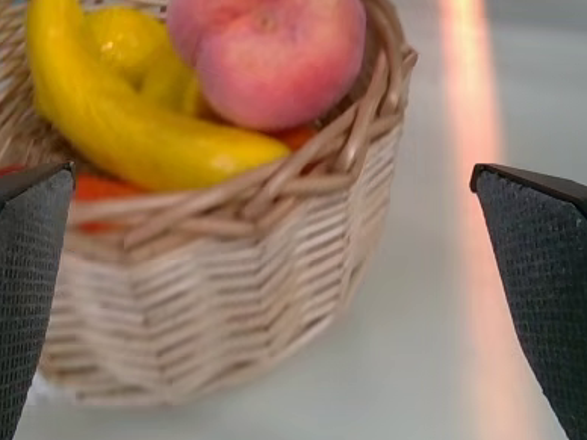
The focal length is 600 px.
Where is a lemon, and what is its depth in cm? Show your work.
Position in the image: (127, 37)
Endpoints: (92, 12), (154, 59)
Apparent span = √((154 − 92)² + (59 − 12)²) = 78 px
True span ≈ 3.9 cm
Distance = focal length × true span ÷ apparent span = 600 × 3.9 ÷ 78 = 30.0 cm
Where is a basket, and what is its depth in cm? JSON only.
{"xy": [218, 278], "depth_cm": 17.7}
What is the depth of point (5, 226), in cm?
7.5
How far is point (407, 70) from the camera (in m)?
0.20
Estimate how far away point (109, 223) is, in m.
0.16
